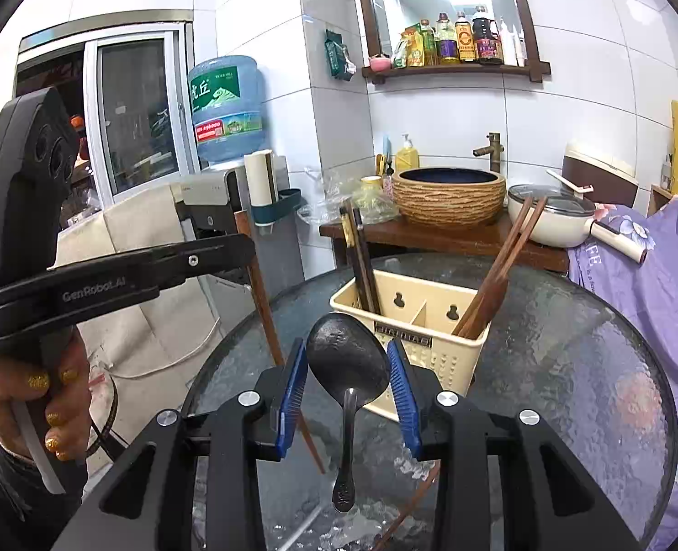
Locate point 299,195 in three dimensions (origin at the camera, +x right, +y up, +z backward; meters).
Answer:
(-0.141, 0.278, -0.951)

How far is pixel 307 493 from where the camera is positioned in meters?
0.23

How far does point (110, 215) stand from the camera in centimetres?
73.7

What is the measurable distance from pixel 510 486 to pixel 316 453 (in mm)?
275

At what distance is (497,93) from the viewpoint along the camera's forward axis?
78.3cm

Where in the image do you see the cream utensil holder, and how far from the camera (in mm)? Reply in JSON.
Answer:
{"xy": [442, 348], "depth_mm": 205}

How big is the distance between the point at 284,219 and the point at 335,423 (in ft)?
2.83

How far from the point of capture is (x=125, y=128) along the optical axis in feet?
2.54

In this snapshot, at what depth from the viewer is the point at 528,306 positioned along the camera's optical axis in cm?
43.4

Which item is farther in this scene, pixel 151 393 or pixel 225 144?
pixel 151 393

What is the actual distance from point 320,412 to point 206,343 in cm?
106.4

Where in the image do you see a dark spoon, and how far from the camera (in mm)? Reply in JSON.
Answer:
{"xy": [348, 359], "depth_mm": 112}

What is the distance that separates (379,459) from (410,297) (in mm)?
183

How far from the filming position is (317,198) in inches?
38.99

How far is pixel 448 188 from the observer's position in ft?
2.29

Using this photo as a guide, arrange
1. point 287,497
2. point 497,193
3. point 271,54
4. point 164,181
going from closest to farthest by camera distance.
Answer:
point 287,497, point 497,193, point 271,54, point 164,181

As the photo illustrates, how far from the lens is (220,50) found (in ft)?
2.87

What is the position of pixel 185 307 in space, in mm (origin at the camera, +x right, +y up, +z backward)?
(-663, -140, -1078)

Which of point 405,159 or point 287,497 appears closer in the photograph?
point 287,497
